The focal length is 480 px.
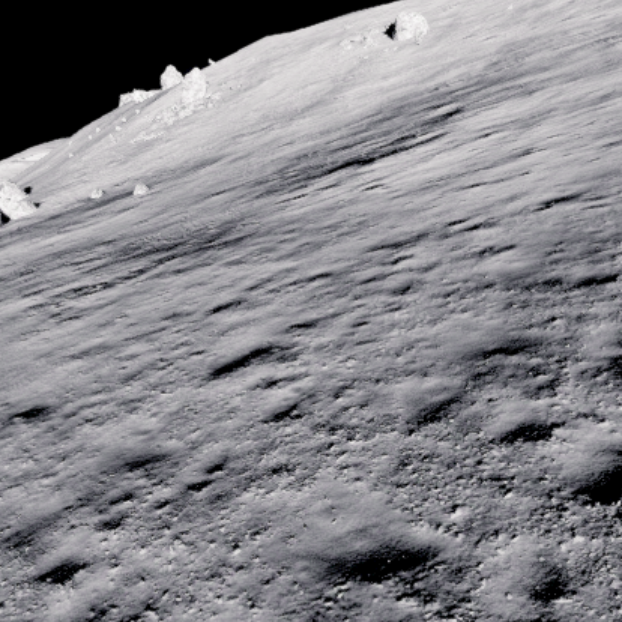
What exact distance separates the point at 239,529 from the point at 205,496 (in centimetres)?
85

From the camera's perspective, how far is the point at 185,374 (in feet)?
30.0

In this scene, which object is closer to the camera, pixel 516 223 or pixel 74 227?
pixel 516 223

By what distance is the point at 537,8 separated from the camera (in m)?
48.9

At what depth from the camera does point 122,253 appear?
798 inches

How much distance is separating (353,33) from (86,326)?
2168 inches

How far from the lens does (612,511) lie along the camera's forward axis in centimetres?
452

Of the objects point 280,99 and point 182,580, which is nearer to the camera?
point 182,580

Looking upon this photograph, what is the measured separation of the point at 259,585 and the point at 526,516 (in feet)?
8.94

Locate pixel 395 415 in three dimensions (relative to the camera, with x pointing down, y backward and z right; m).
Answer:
(1.45, -6.55, 1.13)

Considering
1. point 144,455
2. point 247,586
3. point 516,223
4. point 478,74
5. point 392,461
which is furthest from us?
point 478,74

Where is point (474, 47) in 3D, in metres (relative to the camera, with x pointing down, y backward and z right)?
(-21.09, -44.24, 12.98)

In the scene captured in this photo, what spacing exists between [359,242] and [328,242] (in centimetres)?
108

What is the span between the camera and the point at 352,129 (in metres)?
31.9

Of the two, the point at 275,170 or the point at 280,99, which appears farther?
the point at 280,99

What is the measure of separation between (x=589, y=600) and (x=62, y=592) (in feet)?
17.4

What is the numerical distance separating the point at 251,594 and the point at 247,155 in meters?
34.5

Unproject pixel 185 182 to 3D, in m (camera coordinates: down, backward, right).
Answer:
(-8.57, -33.72, -8.74)

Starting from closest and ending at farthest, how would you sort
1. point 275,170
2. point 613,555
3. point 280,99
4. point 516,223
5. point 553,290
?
1. point 613,555
2. point 553,290
3. point 516,223
4. point 275,170
5. point 280,99

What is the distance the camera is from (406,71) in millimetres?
44507

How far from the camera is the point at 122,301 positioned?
14402 mm

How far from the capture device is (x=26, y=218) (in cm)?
4118

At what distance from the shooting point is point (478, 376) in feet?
22.7
